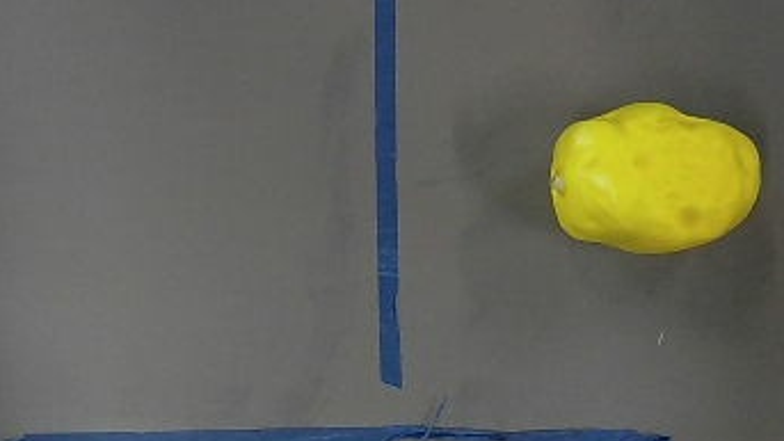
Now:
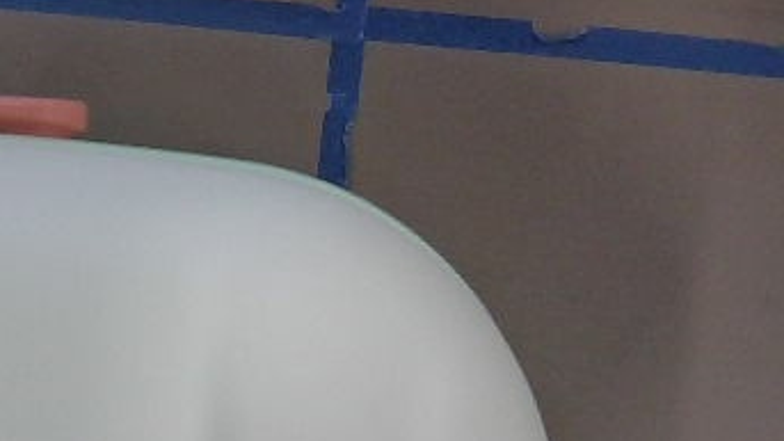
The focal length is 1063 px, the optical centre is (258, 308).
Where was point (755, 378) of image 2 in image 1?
out of view
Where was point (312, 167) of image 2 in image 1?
out of view
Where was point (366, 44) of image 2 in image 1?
out of view
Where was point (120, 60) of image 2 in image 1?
out of view
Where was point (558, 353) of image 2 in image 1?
out of view
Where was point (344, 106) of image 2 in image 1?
out of view
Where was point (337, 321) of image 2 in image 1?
out of view
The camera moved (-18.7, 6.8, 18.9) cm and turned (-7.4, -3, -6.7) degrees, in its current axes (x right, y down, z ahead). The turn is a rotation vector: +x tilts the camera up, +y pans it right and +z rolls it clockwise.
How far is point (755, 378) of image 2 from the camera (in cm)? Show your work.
Same point in image 1: out of view, so can't triangulate
Depth ≈ 33.2 cm
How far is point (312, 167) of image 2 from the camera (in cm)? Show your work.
Same point in image 1: out of view, so can't triangulate
Depth ≈ 33.0 cm
